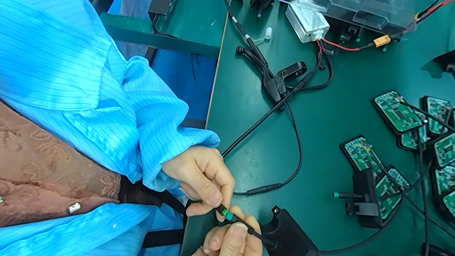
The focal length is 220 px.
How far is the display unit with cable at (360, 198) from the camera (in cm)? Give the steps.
Edge pixels: (356, 171), (368, 227)
Physical size ≈ 8.6 cm
Size in the image = √((368 - 356)² + (227 - 171)²) = 57 px
Depth = focal length · physical size / size in the image = 220 · 8.6 / 57 = 33.2 cm
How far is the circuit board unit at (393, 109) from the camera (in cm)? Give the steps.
Edge pixels: (382, 94), (410, 129)
Physical size ≈ 8.1 cm
Size in the image = √((410 - 382)² + (129 - 94)²) = 45 px
Depth = focal length · physical size / size in the image = 220 · 8.1 / 45 = 39.6 cm
